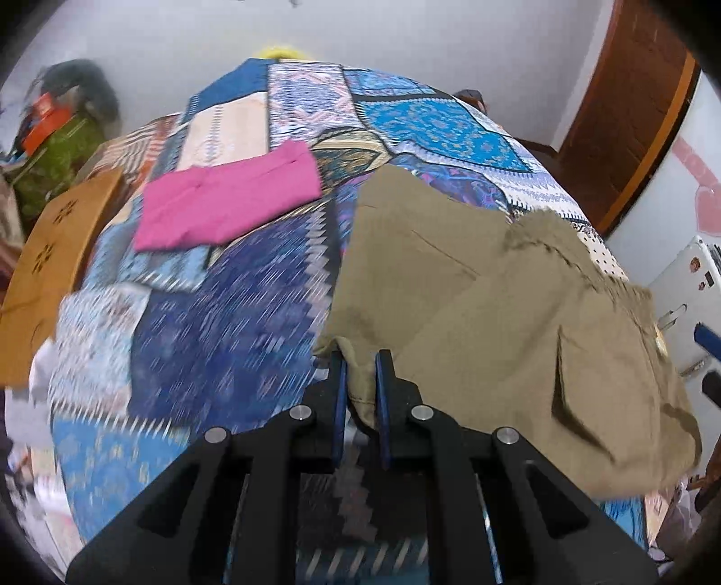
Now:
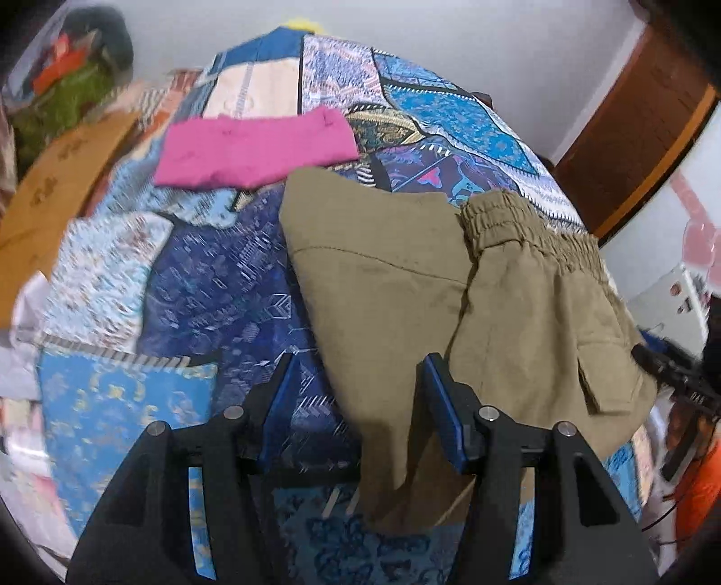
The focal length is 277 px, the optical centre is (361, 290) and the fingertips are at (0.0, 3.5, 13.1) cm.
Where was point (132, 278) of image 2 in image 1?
[118, 350]
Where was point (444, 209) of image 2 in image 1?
[391, 255]
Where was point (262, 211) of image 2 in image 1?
[222, 275]
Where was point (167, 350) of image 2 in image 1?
[152, 414]
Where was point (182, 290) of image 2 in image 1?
[160, 359]
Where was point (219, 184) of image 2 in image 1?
[192, 242]
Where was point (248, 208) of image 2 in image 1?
[213, 270]
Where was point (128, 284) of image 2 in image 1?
[115, 356]
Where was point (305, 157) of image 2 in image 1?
[270, 202]
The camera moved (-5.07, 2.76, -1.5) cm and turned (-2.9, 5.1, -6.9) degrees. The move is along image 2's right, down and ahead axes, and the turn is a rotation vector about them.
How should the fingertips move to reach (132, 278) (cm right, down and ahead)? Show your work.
Match in image 1: (118, 350)
Lens distortion: too large to triangulate
Depth by eye: about 17.3 cm
Right of the camera: about -19.2 cm
Down from the camera: about -1.0 cm
From the fingertips = (right, down, depth) - fingertips = (-19.2, -1.0, 17.3) - (0.0, 3.5, 13.1) = (-19.2, -4.5, 4.2) cm
If I closed now, would that point be between the fingertips? no
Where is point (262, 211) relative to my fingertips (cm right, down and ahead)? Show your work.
Match in image 1: (222, 275)
Lens distortion: too large to triangulate
Depth by eye: about 21.2 cm
Right of the camera: about -8.2 cm
Down from the camera: about -6.5 cm
From the fingertips = (right, down, depth) - fingertips = (-8.2, -6.5, 21.2) - (0.0, 3.5, 13.1) = (-8.2, -10.0, 8.1) cm
If I closed now, would that point be between the fingertips? no
